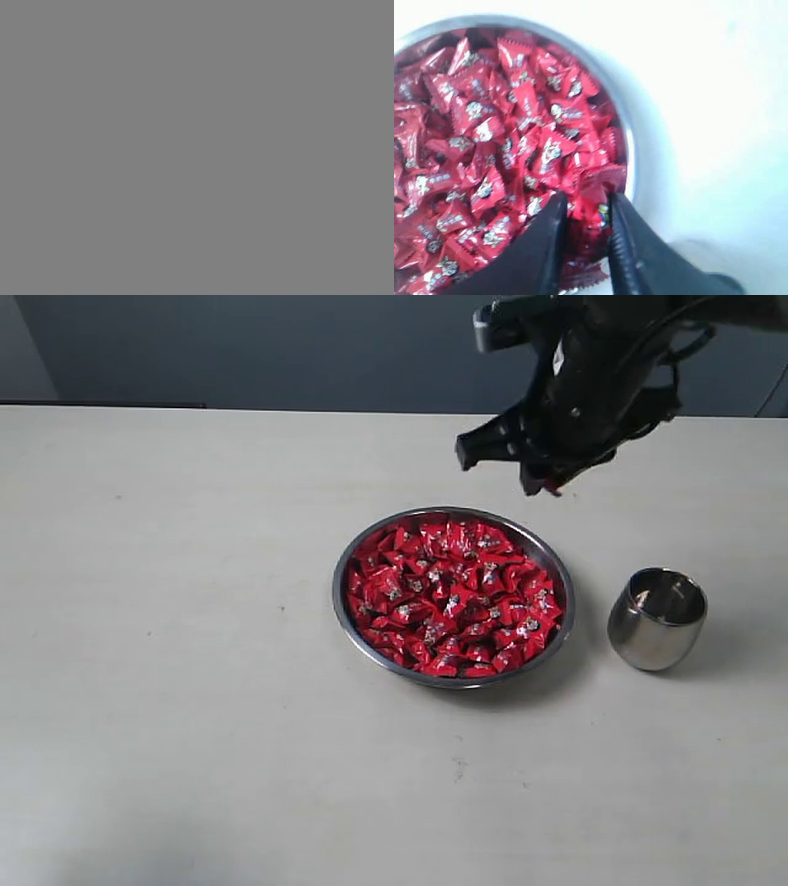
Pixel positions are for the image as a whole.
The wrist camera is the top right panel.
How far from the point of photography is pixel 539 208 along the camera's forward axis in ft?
0.816

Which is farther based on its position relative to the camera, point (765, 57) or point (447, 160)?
point (765, 57)

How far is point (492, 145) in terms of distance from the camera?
24.5 cm

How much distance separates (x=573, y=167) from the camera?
0.250m

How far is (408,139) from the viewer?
226mm

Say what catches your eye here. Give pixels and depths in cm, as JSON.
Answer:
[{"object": "single red candy", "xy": [590, 229], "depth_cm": 9.1}]

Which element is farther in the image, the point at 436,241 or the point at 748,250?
the point at 748,250

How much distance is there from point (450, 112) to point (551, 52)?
9.4cm

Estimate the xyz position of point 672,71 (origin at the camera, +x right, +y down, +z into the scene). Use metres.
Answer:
(0.076, -0.058, 0.278)

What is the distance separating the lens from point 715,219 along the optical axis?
11.17 inches

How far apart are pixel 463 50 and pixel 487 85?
3.0 cm

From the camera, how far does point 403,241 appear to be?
0.233m

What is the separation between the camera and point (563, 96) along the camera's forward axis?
25.0cm

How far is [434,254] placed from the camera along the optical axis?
0.241 meters

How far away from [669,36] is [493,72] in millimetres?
158

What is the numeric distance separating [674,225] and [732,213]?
0.186 ft

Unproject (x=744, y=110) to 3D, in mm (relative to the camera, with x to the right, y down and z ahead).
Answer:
(144, -22, 285)
